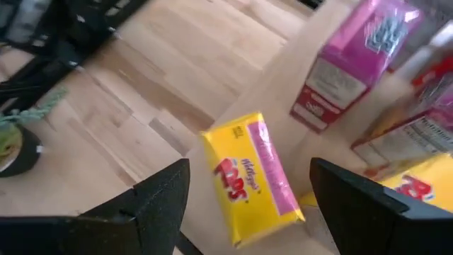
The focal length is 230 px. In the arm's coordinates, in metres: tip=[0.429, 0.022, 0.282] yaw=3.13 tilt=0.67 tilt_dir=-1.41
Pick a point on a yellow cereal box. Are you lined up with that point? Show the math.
Yellow cereal box: at (258, 202)
Where the gripper would land if lowered vertically: (255, 172)
Offset right in the image ≈ 0.001 m
Offset up in the image ≈ -0.016 m
Image right, in the arm's axes = (cos(yaw), sin(yaw)) = (cos(3.13), sin(3.13)) = (-1.000, 0.012)
Image up, in the arm's axes = (-sin(yaw), cos(yaw)) = (-0.012, -1.000)
Move = offset right × image right + offset up × image up = 0.001 × (-1.000, 0.012) + (-0.016) × (-0.012, -1.000) = (-0.001, 0.016) m
New position = tip + move = (0.429, 0.022) + (-0.001, 0.016) = (0.428, 0.038) m
Distance to move = √((-0.001)² + 0.016²) = 0.016 m
Lined up (within 0.02 m)? 0.016 < 0.02, so yes
